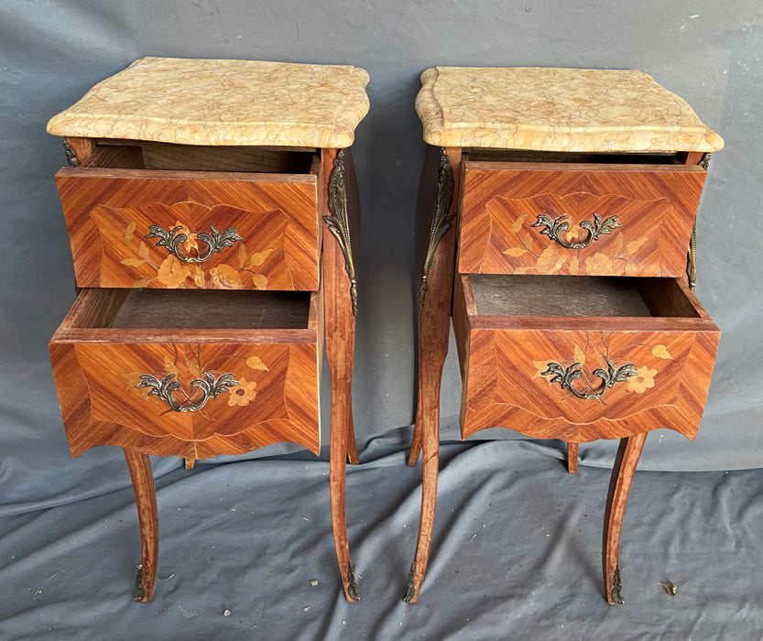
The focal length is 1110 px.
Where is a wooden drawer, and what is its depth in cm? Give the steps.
Pixel: (198, 354)
Edges: (53, 373), (319, 369)
Span in the image = √((319 − 53)² + (373 − 369)²) = 266 px
Physical span ≈ 32.5 cm
Depth = focal length × physical span ÷ span in the image = 1110 × 32.5 ÷ 266 = 135.6 cm
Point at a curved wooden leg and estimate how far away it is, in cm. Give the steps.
Pixel: (340, 336)
Edges: (332, 149), (347, 600)
Span in the image = √((347 − 332)² + (600 − 149)²) = 451 px
Physical span ≈ 61.5 cm
Depth = focal length × physical span ÷ span in the image = 1110 × 61.5 ÷ 451 = 151.4 cm
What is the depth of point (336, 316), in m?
1.511
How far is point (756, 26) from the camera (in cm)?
163.6
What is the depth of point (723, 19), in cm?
163.2
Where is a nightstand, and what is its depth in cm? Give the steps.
Pixel: (209, 266)
Edges: (147, 600), (223, 61)
Span in the image = √((223 − 147)² + (600 − 61)²) = 544 px
Physical span ≈ 67.4 cm
Depth = focal length × physical span ÷ span in the image = 1110 × 67.4 ÷ 544 = 137.5 cm
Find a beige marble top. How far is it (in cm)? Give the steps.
Pixel: (221, 104)
Edges: (48, 124), (366, 102)
Span in the image = √((366 − 48)² + (124 − 102)²) = 319 px
Physical span ≈ 40.8 cm
Depth = focal length × physical span ÷ span in the image = 1110 × 40.8 ÷ 319 = 142.0 cm
